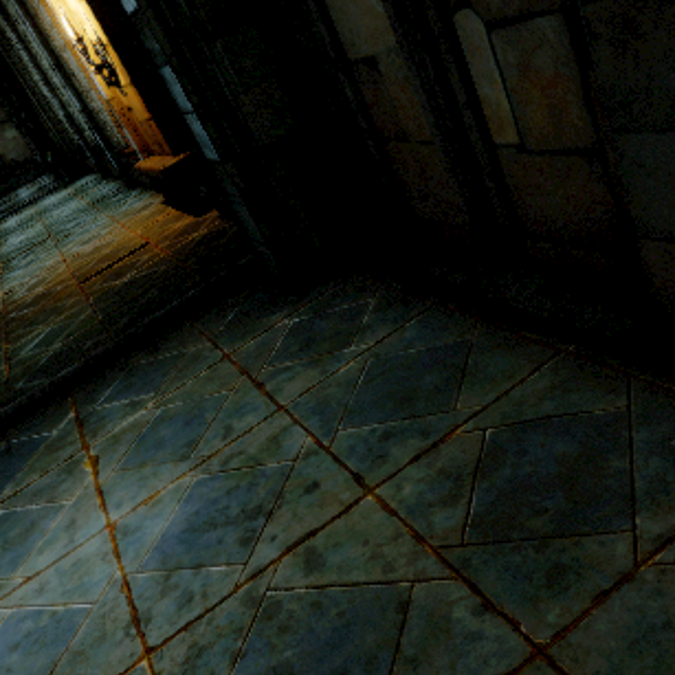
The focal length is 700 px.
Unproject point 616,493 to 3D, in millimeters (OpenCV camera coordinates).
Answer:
(820, 463, 2008)

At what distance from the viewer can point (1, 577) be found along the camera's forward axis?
124 inches

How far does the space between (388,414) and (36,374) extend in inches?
154

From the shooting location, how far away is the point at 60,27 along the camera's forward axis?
9762 millimetres

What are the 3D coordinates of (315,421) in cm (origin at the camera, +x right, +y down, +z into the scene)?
(-9, 38, 311)

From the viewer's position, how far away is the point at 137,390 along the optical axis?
14.3 feet

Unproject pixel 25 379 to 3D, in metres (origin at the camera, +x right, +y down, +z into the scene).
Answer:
(-2.54, 0.36, 5.80)

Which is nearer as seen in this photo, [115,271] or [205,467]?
[205,467]

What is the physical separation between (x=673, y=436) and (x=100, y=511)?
8.18 feet

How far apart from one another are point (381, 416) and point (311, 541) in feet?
2.22

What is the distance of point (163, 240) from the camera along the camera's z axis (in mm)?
7956

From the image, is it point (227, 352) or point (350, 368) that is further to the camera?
point (227, 352)

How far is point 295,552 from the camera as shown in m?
2.41

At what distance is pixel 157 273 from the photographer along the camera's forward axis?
6.80m

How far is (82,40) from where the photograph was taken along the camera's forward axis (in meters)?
8.20

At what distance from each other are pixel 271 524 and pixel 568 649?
49.4 inches

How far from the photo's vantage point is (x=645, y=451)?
2099 millimetres

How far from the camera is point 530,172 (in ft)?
9.30

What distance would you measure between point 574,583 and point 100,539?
2103 millimetres

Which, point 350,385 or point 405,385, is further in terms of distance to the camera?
point 350,385

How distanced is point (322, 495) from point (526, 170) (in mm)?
1518

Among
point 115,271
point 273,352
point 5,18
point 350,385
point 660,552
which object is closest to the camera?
point 660,552

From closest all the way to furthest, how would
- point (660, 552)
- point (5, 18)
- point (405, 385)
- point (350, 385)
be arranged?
1. point (660, 552)
2. point (405, 385)
3. point (350, 385)
4. point (5, 18)
